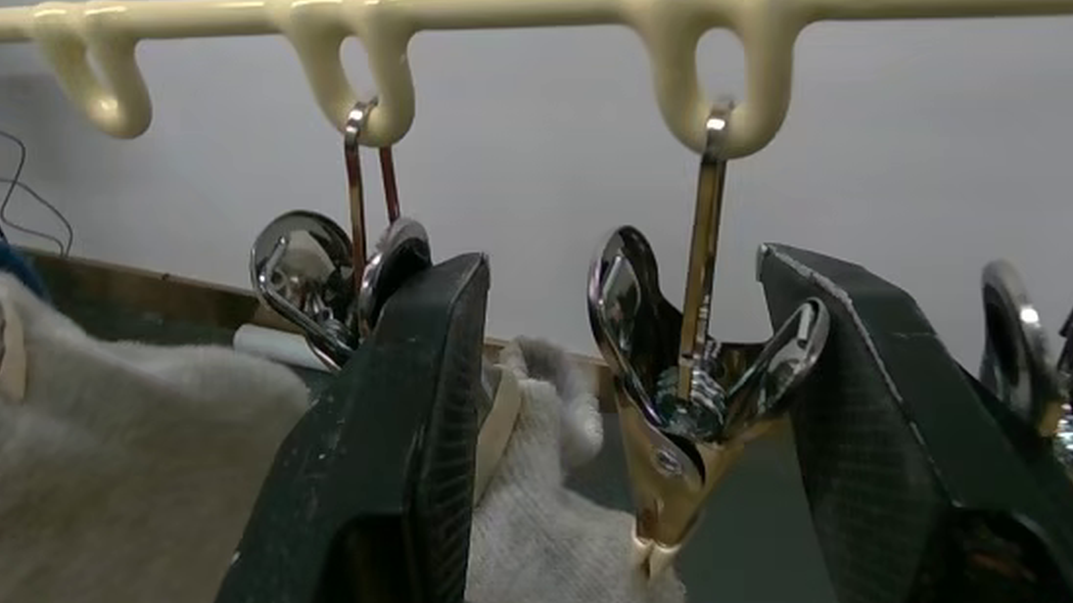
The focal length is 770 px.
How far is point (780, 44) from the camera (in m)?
0.097
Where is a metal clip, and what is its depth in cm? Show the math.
Pixel: (698, 398)
Edge pixels: (592, 265), (785, 416)
Apparent span = sqrt((785 - 592)^2 + (416 - 265)^2) = 245 px
Actual span: about 2.9 cm
Distance = focal length * actual span / apparent span = 770 * 2.9 / 245 = 9.1 cm
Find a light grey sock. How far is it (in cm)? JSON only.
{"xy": [93, 502], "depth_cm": 14.1}
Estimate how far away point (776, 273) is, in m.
0.096
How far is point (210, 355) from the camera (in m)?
0.157
